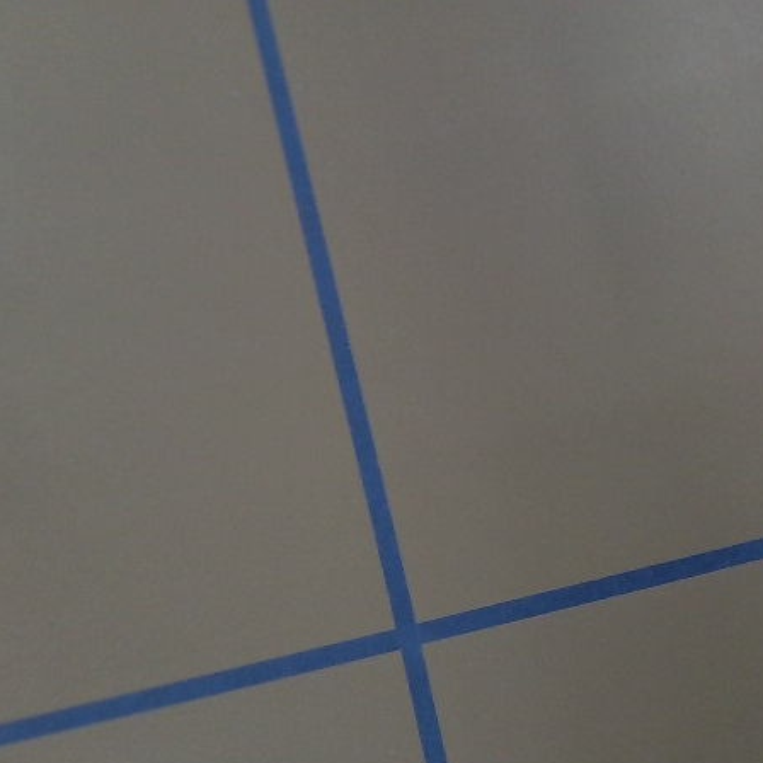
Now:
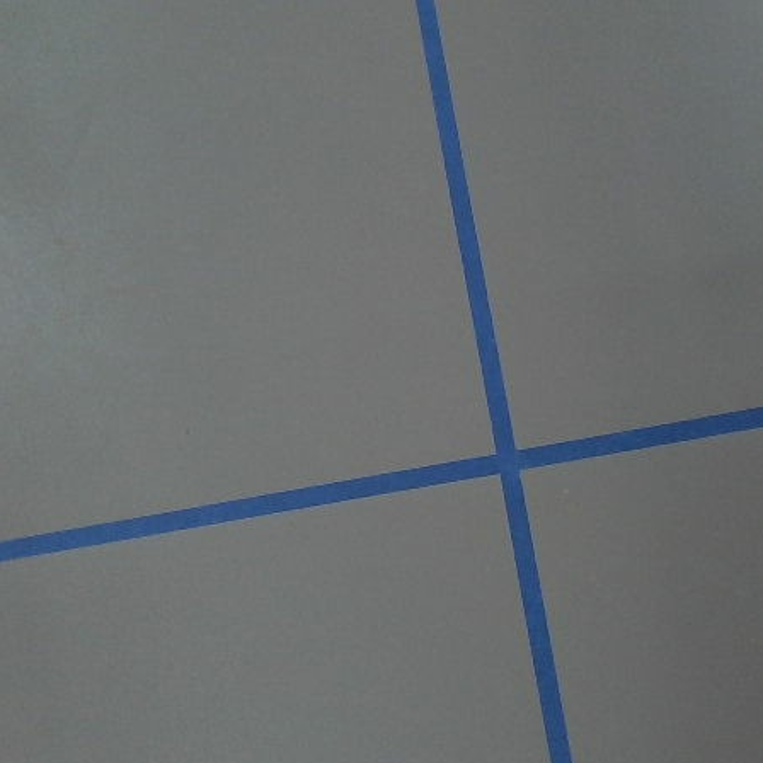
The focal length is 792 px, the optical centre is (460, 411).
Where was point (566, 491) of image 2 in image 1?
[470, 663]
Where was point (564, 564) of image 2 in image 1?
[471, 741]
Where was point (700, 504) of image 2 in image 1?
[606, 669]
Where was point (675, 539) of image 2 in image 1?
[582, 706]
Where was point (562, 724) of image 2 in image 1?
out of view
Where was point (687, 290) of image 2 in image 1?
[584, 446]
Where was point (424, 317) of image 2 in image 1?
[316, 486]
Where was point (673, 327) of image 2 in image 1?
[572, 486]
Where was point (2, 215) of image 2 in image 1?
out of view
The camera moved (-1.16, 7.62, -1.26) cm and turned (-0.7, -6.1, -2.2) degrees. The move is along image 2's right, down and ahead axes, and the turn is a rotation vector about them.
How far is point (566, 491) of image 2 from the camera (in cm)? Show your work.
In image 1: (470, 663)
Lens distortion: small
Corrected for the turn = (470, 663) rotated by (0.7, 6.1, 2.2) degrees = (545, 656)
Shift in y = 656 - 491 = 165 px
Pixels from centre = 656 - 411 = 245 px
Depth = (focal length * move down - pixels from centre * move ahead) / shift = (792 * 7.62 - 245 * (-1.26)) / 165 = (6035.04 - (-308.7)) / 165 = 6343.74 / 165 = 38.4 cm
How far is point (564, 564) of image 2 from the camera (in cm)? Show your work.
In image 1: (471, 741)
Lens distortion: small
Corrected for the turn = (471, 741) rotated by (0.7, 6.1, 2.2) degrees = (543, 734)
Shift in y = 734 - 564 = 170 px
Pixels from centre = 734 - 411 = 323 px
Depth = (focal length * move down - pixels from centre * move ahead) / shift = (792 * 7.62 - 323 * (-1.26)) / 170 = (6035.04 - (-406.98)) / 170 = 6442.02 / 170 = 37.9 cm
